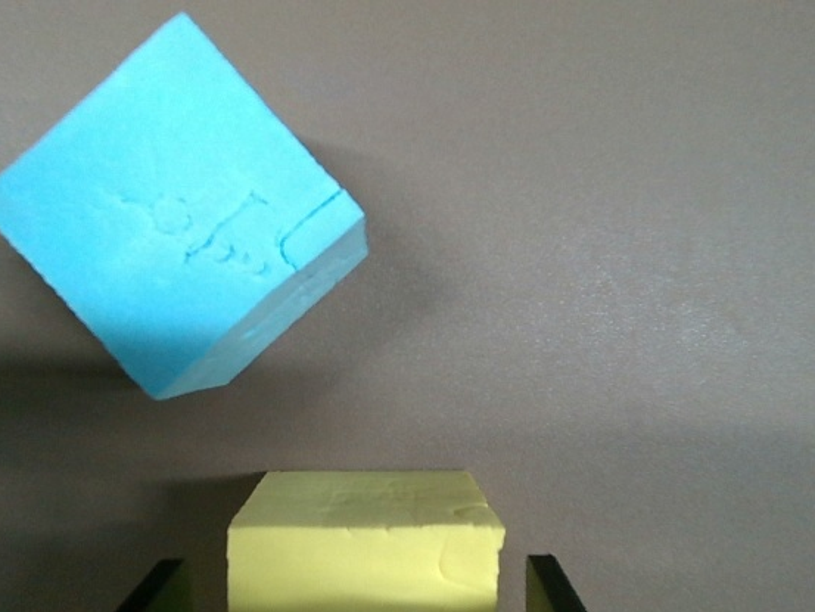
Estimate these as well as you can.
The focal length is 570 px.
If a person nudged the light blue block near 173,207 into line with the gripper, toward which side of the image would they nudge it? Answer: right
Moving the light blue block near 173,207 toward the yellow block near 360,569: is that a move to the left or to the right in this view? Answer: right
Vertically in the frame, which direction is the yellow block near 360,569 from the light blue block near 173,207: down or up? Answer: down
